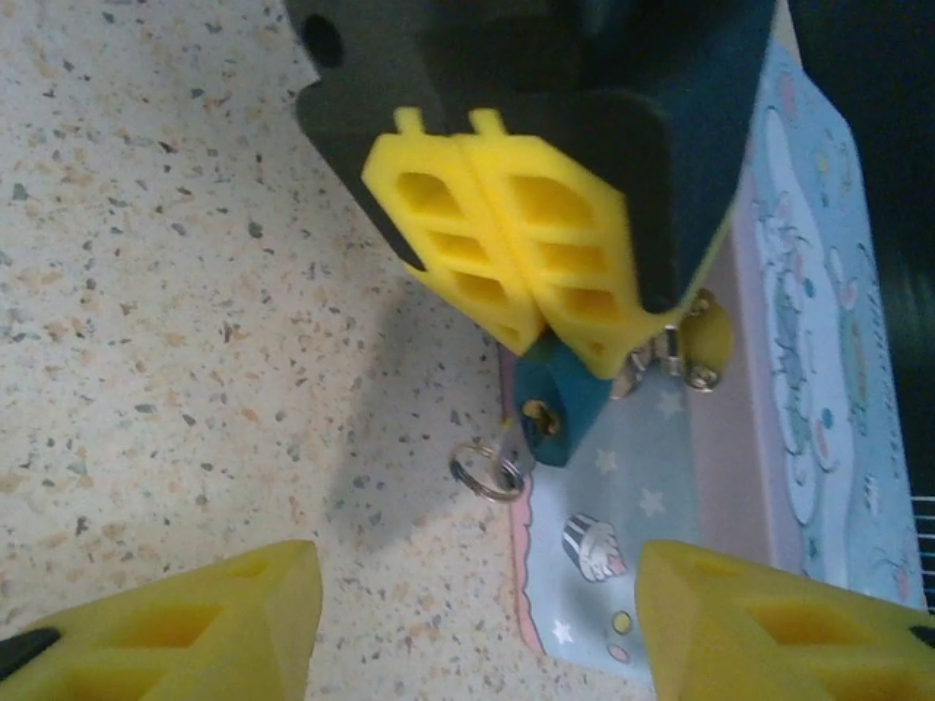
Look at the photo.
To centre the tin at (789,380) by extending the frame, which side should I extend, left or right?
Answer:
right
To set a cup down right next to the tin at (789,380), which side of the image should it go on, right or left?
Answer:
right
